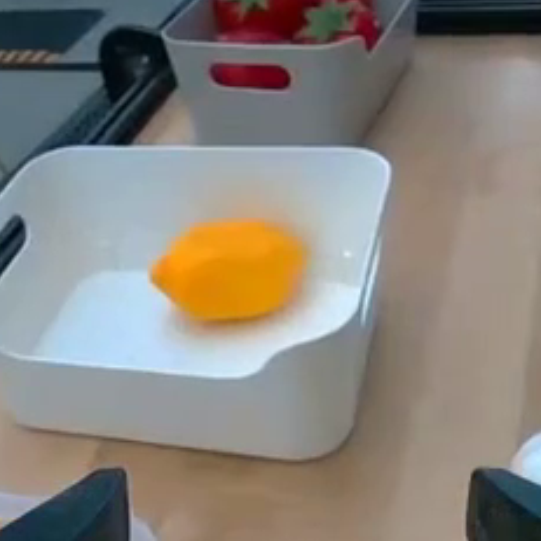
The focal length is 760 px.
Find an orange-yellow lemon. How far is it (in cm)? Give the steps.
Position in the image: (228, 270)
Edge pixels: (151, 270), (305, 270)
Apparent span = 305 − 151 = 154 px
Actual span ≈ 8.1 cm
Distance = focal length × actual span ÷ apparent span = 760 × 8.1 ÷ 154 = 40.0 cm
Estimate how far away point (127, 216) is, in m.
0.43
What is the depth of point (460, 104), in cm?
54.2
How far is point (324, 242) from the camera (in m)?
0.40
